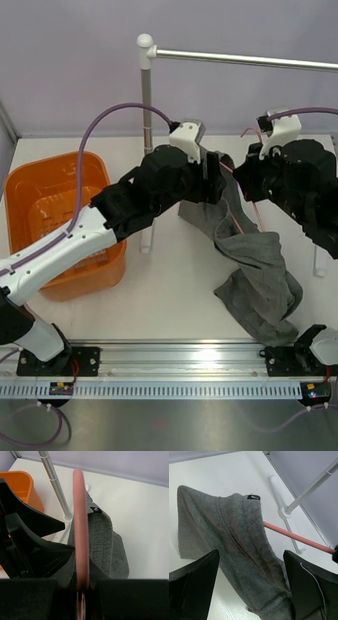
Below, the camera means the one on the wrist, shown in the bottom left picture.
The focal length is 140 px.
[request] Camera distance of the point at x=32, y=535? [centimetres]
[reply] 12.4 centimetres
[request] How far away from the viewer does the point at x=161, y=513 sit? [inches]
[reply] 22.3 inches
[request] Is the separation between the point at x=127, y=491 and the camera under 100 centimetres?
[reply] yes
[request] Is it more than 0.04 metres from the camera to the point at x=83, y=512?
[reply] yes
